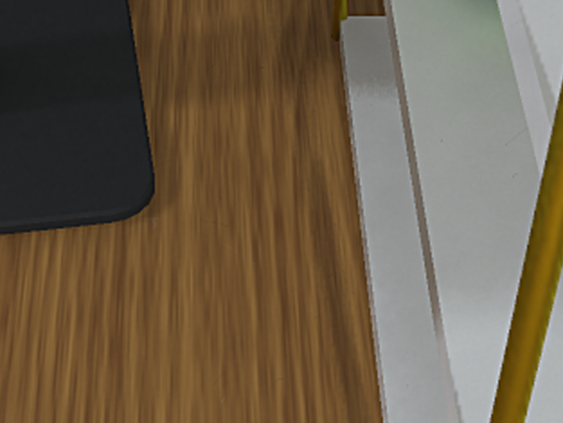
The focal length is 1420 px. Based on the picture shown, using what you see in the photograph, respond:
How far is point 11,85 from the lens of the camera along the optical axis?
2.638 feet

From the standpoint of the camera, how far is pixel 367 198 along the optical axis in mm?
741

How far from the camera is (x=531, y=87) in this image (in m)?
0.340

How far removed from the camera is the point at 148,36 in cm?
85.1

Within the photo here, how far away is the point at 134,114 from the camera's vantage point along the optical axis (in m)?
0.790

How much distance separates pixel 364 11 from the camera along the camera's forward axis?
87.3 centimetres

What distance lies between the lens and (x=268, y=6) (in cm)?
87.4
